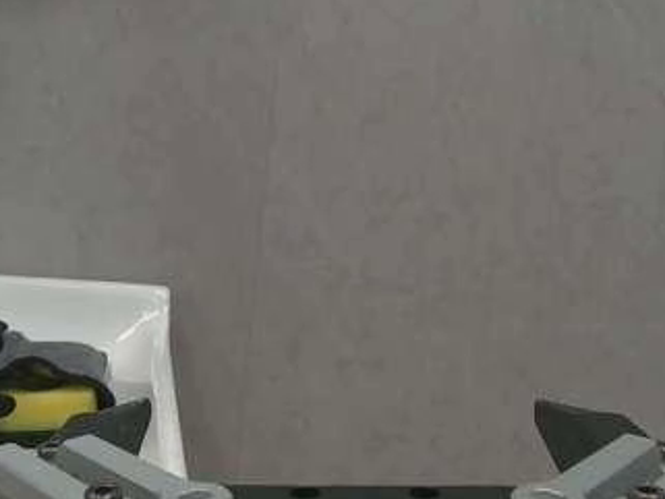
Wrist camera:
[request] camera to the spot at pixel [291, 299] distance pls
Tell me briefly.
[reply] Maybe 767 mm.
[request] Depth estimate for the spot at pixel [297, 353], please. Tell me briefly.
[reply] Its depth is about 776 mm.
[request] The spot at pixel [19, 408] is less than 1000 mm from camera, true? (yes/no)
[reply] Yes
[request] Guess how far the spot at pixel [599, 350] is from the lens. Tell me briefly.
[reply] I'd say 854 mm.
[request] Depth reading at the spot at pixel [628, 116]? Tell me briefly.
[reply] Roughly 827 mm from the viewpoint.
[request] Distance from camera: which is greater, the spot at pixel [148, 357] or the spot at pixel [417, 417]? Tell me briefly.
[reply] Probably the spot at pixel [417, 417].
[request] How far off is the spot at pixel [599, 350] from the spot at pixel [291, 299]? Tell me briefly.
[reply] Straight line: 334 mm.
